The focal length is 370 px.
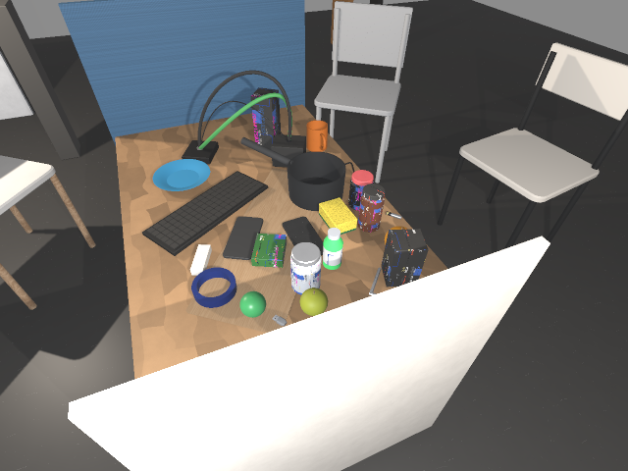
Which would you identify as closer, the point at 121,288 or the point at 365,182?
the point at 365,182

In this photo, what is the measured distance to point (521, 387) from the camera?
54.15 inches

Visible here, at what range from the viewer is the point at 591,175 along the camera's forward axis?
1558mm

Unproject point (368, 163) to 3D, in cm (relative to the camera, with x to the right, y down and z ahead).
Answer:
(35.4, -46.9, 242.3)

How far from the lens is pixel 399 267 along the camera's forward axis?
0.838m

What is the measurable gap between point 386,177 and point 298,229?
1436mm

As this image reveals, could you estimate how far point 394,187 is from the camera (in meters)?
2.238

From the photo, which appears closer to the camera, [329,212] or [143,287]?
[143,287]

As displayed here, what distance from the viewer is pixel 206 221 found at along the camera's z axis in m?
1.016

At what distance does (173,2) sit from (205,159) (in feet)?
1.613

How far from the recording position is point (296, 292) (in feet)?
2.823

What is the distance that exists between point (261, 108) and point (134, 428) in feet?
3.185

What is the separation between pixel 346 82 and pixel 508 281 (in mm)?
1819

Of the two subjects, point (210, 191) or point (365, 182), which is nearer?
point (365, 182)

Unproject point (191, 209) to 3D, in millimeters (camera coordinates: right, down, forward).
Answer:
(-345, -73, 1051)

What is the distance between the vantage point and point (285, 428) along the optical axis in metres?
0.734

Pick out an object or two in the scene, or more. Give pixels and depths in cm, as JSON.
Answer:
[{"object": "box", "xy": [403, 256], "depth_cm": 81.3}, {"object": "jar", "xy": [371, 207], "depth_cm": 95.1}, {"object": "mug", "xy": [316, 137], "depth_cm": 126.9}]

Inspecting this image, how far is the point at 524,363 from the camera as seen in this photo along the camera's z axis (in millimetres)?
1442
